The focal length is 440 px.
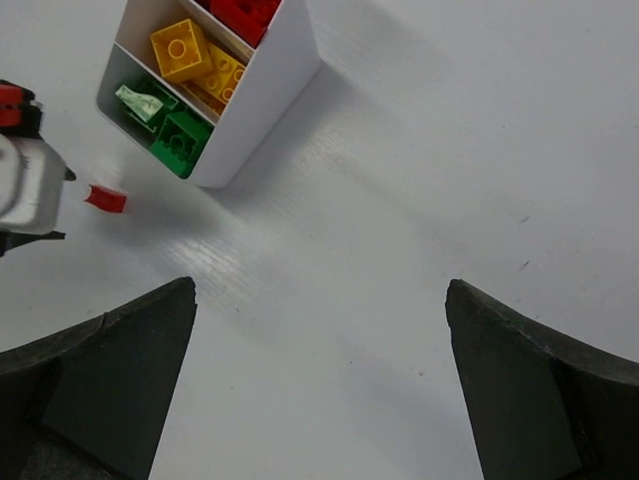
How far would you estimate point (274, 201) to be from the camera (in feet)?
1.227

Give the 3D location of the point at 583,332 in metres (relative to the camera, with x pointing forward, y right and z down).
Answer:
(0.342, 0.212, 0.074)

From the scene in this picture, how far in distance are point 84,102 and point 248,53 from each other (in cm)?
20.1

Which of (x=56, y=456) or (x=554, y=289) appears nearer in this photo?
(x=56, y=456)

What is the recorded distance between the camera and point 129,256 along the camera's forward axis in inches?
15.47

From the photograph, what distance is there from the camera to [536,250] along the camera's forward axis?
346 mm

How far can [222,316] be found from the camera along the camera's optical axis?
38.3cm

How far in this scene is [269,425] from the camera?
1.246 feet

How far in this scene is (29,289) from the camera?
407 mm

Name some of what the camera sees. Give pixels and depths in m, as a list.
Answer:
- white three-compartment tray (264, 80): 0.292 m

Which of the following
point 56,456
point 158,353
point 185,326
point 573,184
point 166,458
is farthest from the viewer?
point 166,458

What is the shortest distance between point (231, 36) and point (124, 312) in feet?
0.695

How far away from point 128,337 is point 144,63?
0.891 feet

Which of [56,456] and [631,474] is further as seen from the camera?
[56,456]

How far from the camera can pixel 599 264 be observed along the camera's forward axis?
340mm

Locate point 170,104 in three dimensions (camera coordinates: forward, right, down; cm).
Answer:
(33.1, -11.3, -10.2)

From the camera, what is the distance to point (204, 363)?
0.386 m

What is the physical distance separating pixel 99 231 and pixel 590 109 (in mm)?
427
